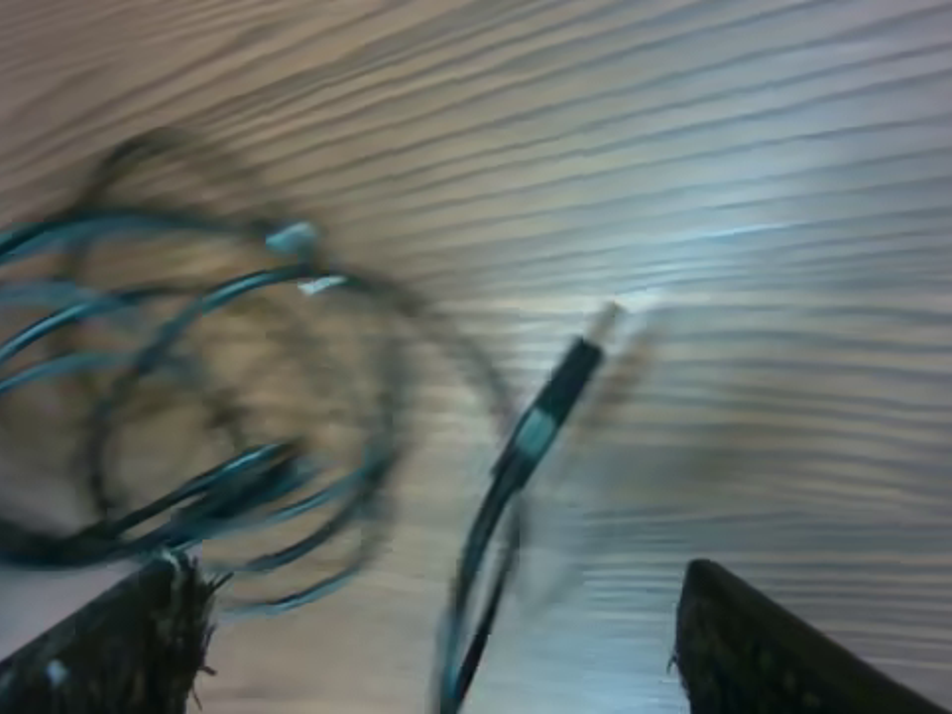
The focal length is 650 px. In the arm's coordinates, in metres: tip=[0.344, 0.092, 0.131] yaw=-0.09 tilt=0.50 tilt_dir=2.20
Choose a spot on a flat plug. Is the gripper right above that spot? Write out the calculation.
Flat plug: at (560, 389)
Where the gripper would land: (586, 433)
Error right in the picture ≈ -0.009 m
Error up in the picture ≈ 0.015 m
Picture right, in the arm's axes = (cos(yaw), sin(yaw)) = (cos(-0.09), sin(-0.09)) = (0.996, -0.090)
Picture up, in the arm's axes = (-sin(yaw), cos(yaw)) = (0.090, 0.996)
Move = error right × picture right + error up × picture up = -0.009 × (0.996, -0.090) + 0.015 × (0.090, 0.996) = (-0.008, 0.016) m
New position = tip + move = (0.344, 0.092) + (-0.008, 0.016) = (0.336, 0.108) m
Distance to move = √((-0.008)² + 0.016²) = 0.018 m
Lined up (within 0.02 m)? 0.018 < 0.02, so yes
